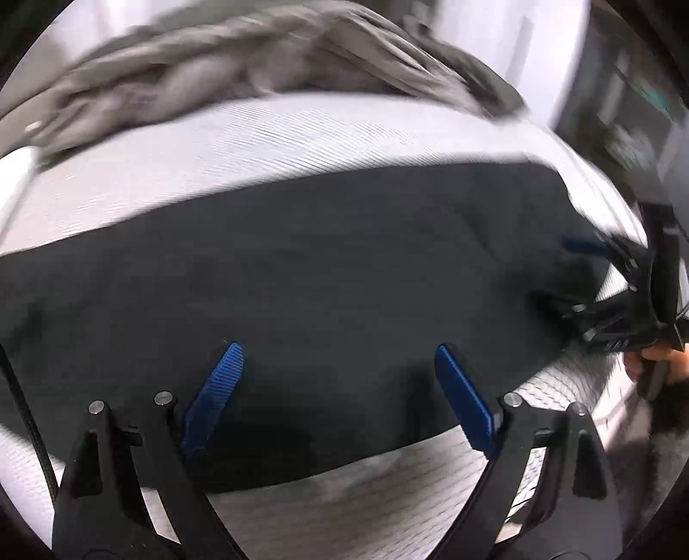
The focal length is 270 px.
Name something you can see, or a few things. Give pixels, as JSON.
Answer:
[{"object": "white textured mattress", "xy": [267, 142]}, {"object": "black pants", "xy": [323, 276]}]

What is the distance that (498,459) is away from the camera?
0.161 ft

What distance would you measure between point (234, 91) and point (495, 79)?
0.745 metres

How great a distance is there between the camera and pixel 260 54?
1.330 feet

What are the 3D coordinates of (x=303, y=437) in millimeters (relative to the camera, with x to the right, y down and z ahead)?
(-18, 83, 118)

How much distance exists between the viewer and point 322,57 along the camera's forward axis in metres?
0.470

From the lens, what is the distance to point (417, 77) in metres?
0.500

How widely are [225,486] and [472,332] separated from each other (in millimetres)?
181

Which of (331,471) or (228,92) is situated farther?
(228,92)

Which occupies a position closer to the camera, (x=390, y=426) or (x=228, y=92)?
(x=390, y=426)

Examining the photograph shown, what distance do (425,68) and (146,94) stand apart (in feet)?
2.215

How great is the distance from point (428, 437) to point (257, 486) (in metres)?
0.095

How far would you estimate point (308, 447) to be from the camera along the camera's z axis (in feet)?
0.376

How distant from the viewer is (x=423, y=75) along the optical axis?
0.498 m

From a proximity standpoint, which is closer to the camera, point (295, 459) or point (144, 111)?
point (295, 459)

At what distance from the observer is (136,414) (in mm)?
61

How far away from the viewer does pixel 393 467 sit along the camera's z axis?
111mm

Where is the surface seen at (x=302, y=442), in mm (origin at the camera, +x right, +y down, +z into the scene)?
(-18, 85, 116)
